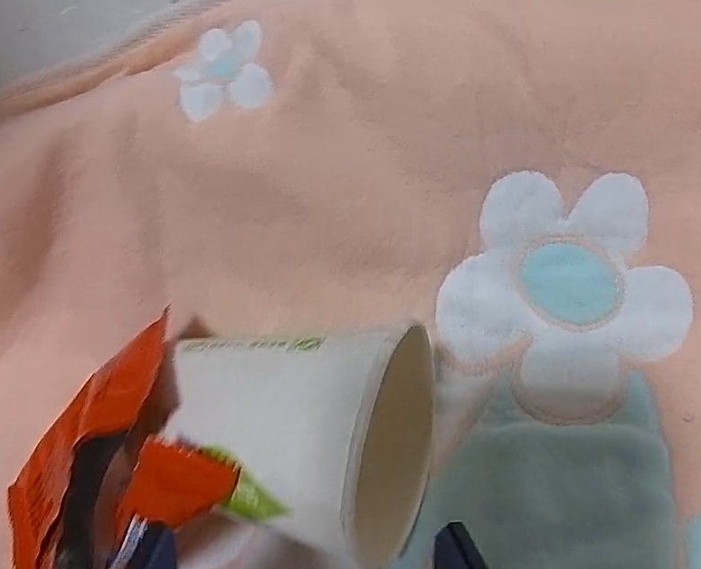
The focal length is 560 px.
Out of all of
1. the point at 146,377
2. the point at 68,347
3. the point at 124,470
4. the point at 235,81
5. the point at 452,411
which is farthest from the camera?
the point at 68,347

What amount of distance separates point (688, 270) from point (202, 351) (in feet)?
0.585

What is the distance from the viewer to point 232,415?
13.6cm

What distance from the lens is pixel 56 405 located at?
0.217 meters

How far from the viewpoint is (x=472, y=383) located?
0.202m

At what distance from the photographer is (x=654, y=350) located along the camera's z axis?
19.1cm

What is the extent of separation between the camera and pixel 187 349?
0.534 feet

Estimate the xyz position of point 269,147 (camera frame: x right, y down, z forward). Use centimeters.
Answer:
(-2.5, -4.6, 17.8)

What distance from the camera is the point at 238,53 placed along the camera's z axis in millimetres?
174

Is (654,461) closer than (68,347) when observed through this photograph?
Yes

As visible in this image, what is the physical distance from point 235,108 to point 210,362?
0.084m

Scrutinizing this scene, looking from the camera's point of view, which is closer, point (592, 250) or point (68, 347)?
point (592, 250)

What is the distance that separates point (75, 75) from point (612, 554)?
0.253 m

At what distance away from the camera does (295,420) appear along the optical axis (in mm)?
128

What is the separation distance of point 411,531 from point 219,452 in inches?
2.82

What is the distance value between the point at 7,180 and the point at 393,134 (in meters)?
0.146

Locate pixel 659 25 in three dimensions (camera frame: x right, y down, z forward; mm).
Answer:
(108, -95, 158)

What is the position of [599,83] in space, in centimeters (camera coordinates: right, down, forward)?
(8.4, -7.1, 16.8)

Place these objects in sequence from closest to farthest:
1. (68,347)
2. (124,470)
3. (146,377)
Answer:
(124,470), (146,377), (68,347)

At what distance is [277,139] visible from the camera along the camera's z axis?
6.98 inches

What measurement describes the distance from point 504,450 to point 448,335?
1.93 inches

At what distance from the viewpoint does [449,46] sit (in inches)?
6.55
